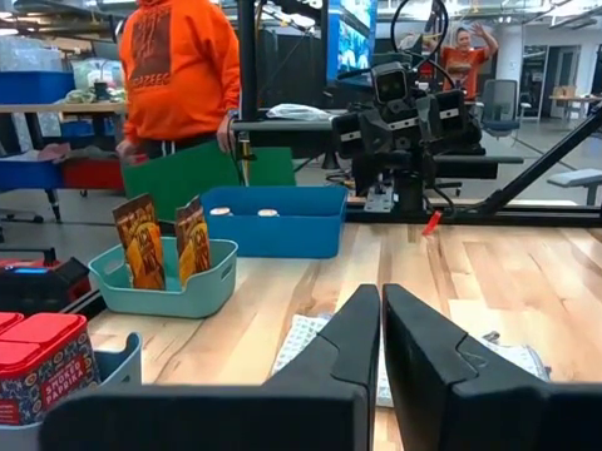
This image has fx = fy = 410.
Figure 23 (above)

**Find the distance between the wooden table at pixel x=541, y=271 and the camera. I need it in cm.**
Approximately 52 centimeters.

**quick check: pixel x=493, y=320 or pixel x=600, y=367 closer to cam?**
Pixel x=600, y=367.

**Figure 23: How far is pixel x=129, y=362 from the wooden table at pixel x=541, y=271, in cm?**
Approximately 50 centimeters.

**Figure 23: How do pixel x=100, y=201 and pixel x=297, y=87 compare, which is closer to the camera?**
Pixel x=297, y=87.

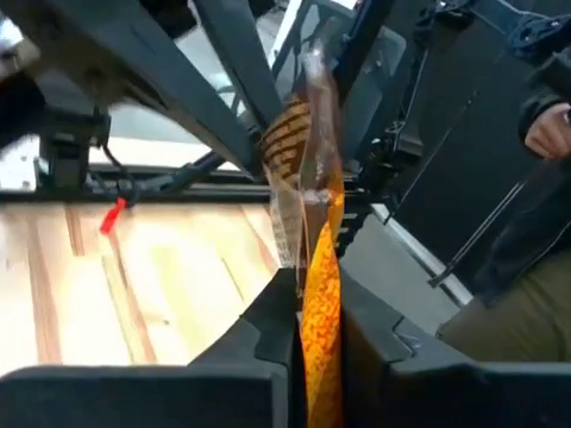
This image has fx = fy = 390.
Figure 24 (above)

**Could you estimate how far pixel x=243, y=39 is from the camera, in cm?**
Approximately 10 centimeters.

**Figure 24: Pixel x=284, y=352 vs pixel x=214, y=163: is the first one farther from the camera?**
No.

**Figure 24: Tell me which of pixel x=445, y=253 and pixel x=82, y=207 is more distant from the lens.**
Pixel x=445, y=253.

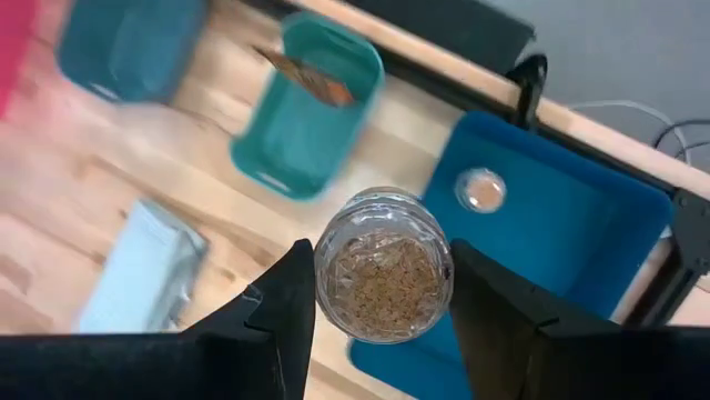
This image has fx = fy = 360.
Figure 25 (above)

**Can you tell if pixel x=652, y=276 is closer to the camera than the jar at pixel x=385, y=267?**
No.

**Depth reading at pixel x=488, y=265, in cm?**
Approximately 9 centimeters.

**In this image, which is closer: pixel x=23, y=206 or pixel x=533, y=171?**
Pixel x=533, y=171.

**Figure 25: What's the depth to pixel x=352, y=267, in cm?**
Approximately 9 centimeters.

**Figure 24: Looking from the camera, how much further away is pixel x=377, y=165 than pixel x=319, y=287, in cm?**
Approximately 74 centimeters.

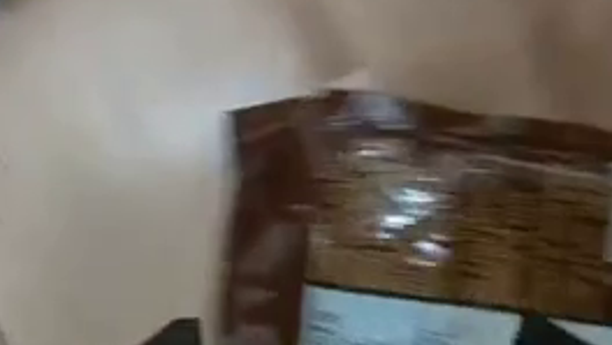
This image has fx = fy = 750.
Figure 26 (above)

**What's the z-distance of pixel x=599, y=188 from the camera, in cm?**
Approximately 12 centimeters.

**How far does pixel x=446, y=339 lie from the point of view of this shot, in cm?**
Approximately 12 centimeters.

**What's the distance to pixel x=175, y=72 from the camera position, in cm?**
Approximately 14 centimeters.

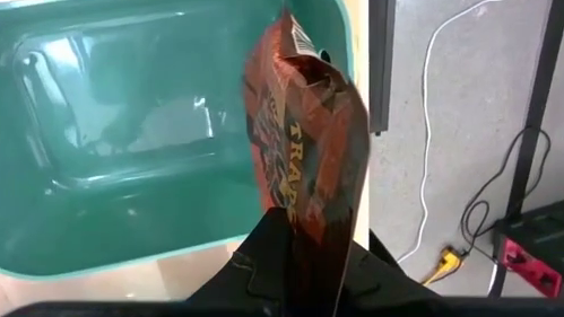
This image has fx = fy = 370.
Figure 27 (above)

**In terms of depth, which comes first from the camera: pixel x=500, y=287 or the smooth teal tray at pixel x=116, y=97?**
The smooth teal tray at pixel x=116, y=97.

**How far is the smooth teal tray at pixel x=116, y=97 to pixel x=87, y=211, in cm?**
Approximately 6 centimeters.

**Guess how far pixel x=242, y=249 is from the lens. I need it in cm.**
Approximately 8 centimeters.

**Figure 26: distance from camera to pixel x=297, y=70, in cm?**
Approximately 14 centimeters.

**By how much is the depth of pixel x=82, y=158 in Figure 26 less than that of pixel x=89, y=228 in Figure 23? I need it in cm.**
345 centimeters.

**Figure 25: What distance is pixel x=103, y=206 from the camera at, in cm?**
Approximately 43 centimeters.

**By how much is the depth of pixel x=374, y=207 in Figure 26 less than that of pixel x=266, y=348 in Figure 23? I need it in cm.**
28 centimeters.

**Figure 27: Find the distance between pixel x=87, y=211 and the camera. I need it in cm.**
Approximately 18 centimeters.

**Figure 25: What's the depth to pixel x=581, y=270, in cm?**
Approximately 35 centimeters.

